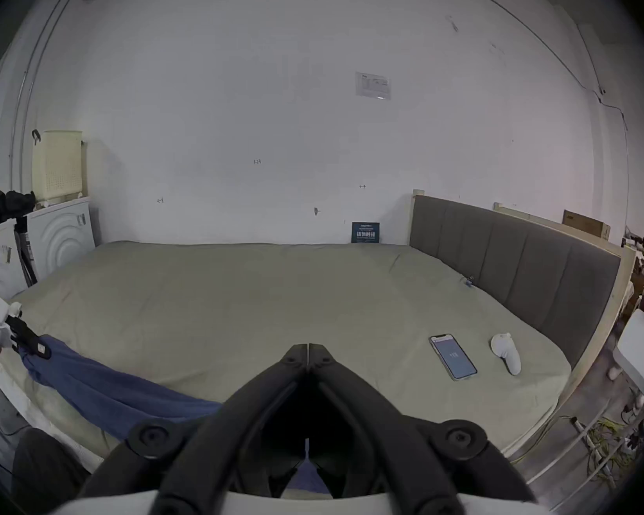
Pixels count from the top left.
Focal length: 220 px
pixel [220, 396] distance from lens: 33cm
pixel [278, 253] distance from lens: 109cm
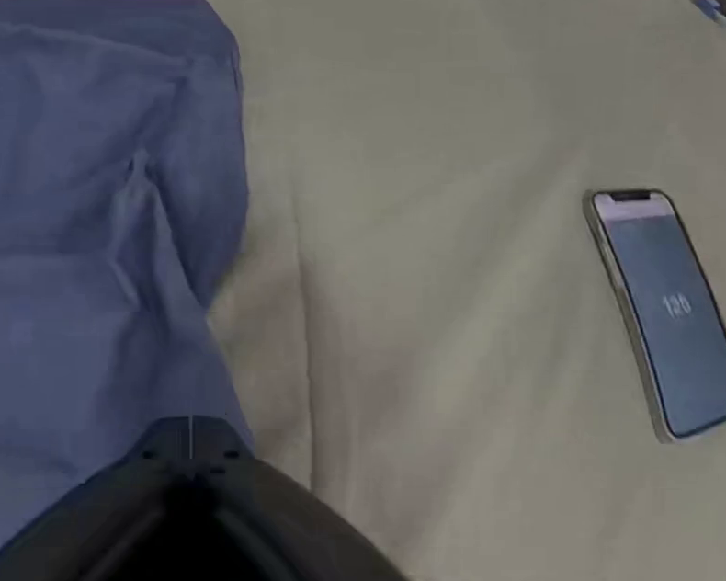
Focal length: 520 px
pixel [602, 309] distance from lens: 26cm
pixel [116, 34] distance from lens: 27cm
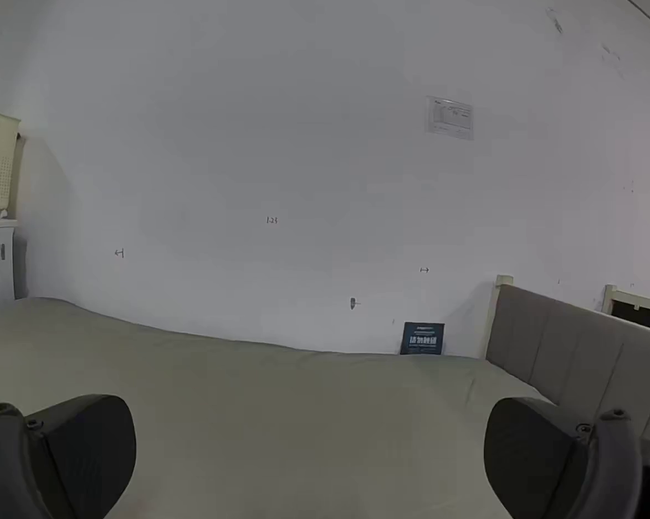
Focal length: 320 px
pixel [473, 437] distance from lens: 62cm
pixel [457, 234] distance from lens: 121cm
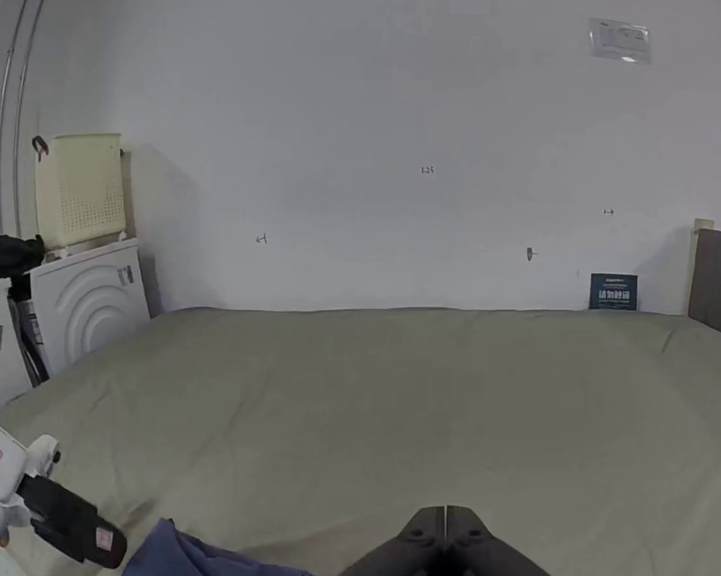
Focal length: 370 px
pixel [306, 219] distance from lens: 136cm
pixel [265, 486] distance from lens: 45cm
